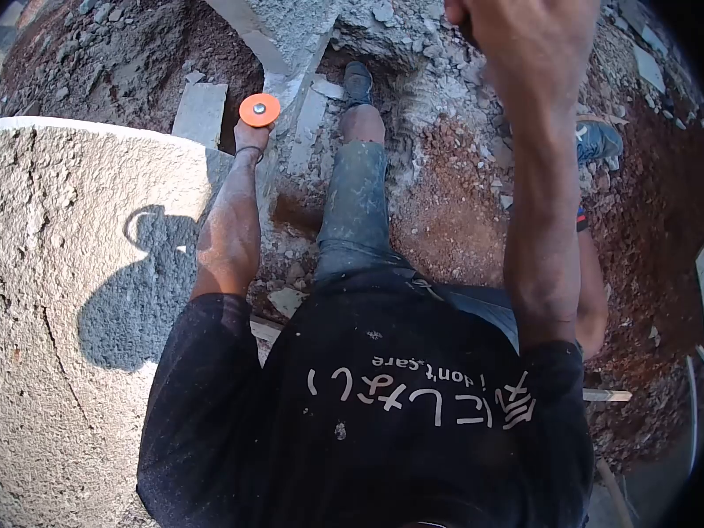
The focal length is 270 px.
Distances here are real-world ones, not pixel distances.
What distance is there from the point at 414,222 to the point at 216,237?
0.443m

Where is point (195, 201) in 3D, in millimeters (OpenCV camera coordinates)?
(-248, -102, 371)

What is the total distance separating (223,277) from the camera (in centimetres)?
24.3

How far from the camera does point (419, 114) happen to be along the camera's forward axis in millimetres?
590

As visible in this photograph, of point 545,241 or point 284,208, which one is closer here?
point 545,241

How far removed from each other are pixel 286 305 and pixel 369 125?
431 millimetres

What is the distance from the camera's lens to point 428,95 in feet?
1.869

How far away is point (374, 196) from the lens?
0.501 metres

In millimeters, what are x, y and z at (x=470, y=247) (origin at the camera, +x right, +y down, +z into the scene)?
(275, -39, 582)

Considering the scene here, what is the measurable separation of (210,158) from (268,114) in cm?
15.0

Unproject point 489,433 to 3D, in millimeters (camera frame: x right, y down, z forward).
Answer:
(121, 141, 174)

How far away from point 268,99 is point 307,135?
0.661 meters

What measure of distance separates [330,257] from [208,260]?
248 millimetres

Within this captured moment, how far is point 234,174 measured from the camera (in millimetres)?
383

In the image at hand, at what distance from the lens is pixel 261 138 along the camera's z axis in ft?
1.473

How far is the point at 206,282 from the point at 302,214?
898mm

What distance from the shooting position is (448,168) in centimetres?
57.9

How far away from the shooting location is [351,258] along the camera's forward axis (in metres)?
0.478

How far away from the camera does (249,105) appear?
41.8 cm
